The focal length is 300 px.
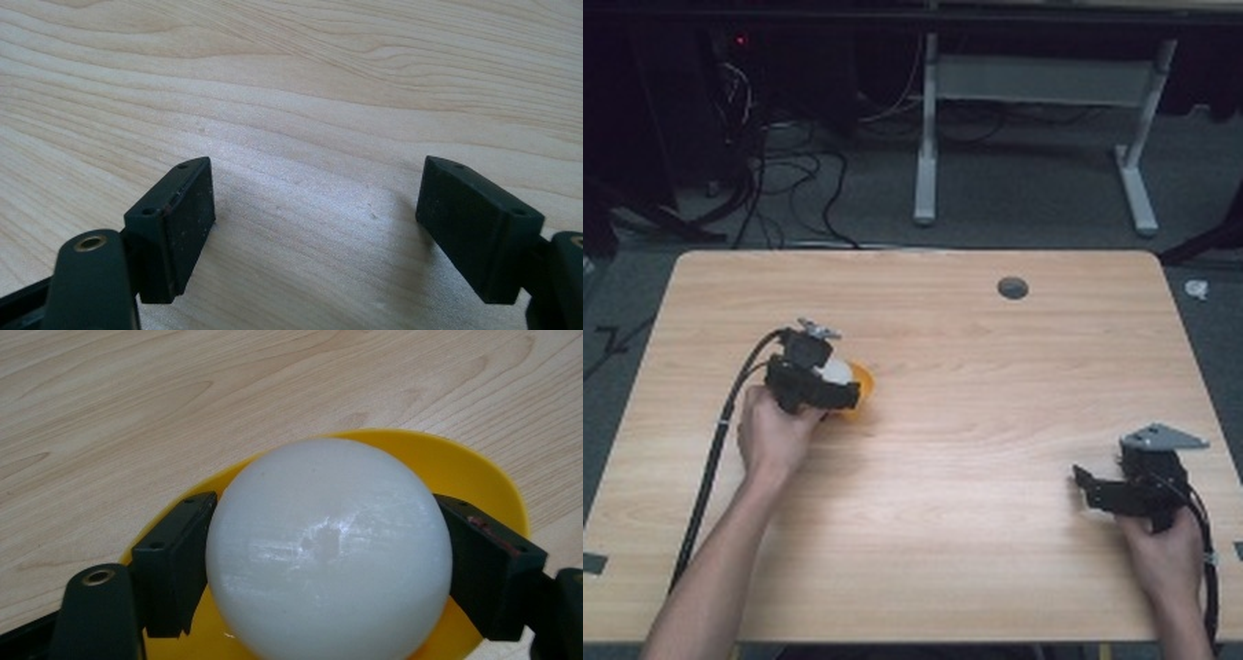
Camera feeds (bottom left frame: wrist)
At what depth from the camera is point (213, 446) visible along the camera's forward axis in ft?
0.531

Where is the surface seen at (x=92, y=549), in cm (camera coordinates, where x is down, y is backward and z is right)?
(2.6, -14.4, -9.7)

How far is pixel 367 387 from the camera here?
0.565 feet

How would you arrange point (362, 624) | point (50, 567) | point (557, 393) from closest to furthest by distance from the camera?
point (362, 624)
point (50, 567)
point (557, 393)

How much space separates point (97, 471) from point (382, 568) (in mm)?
158

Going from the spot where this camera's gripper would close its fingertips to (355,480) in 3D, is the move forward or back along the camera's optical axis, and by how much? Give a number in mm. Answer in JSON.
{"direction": "back", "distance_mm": 39}

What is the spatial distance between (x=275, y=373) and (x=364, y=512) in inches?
5.29

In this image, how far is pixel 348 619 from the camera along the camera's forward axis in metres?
0.063

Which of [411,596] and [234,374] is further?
[234,374]

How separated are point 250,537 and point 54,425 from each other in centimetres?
16.9

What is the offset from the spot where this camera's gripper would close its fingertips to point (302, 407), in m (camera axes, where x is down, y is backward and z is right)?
(-0.057, -0.055, -0.003)

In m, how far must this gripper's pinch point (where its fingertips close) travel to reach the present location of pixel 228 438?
0.076

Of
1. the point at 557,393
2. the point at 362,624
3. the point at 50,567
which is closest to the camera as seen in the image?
the point at 362,624

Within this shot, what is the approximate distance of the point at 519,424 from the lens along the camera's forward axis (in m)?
0.160

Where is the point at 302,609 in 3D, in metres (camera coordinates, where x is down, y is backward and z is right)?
(0.025, -0.064, 0.002)

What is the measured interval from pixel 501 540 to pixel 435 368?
0.465 ft

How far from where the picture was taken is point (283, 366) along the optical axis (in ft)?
0.589

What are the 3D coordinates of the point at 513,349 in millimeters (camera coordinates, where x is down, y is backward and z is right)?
(-88, -178, 133)

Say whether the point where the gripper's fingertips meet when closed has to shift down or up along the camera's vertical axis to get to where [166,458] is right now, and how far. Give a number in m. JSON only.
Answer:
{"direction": "up", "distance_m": 0.027}

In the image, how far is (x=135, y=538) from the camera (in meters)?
0.145

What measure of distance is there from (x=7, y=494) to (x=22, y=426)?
0.042 m

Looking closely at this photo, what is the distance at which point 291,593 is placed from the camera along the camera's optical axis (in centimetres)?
6.5

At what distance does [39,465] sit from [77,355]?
0.077m

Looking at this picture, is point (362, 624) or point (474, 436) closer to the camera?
point (362, 624)

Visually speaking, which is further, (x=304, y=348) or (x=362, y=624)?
(x=304, y=348)

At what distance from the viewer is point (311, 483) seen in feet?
0.243

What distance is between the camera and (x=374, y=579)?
6.6 cm
